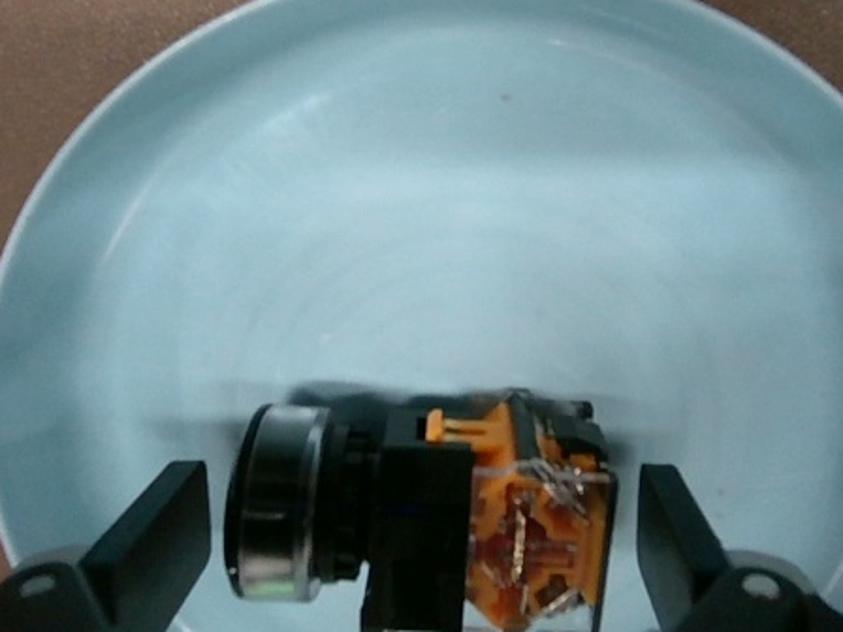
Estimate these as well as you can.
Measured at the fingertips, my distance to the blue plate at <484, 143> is 0.08 m.
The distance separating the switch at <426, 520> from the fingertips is 0.04 m.
